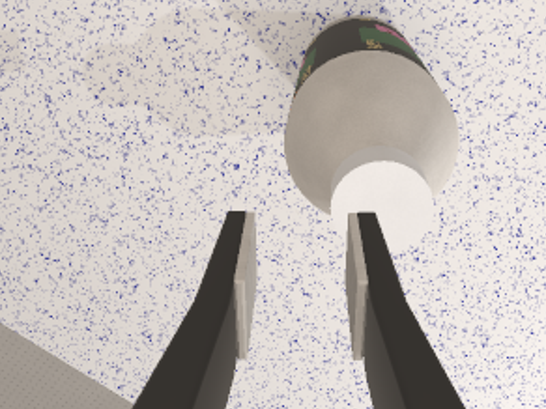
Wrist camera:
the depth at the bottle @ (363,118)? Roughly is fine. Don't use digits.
nineteen centimetres
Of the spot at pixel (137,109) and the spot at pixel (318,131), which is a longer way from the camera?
the spot at pixel (137,109)
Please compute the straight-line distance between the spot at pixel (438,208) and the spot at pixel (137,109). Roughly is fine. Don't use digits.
nineteen centimetres
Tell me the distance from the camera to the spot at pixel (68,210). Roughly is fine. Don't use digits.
thirty-nine centimetres
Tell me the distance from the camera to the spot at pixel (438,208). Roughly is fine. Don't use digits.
thirty-seven centimetres
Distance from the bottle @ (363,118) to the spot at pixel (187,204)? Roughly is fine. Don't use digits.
twenty-one centimetres
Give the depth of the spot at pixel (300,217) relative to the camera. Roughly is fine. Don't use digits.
thirty-eight centimetres
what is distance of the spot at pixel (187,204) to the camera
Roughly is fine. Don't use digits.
thirty-eight centimetres
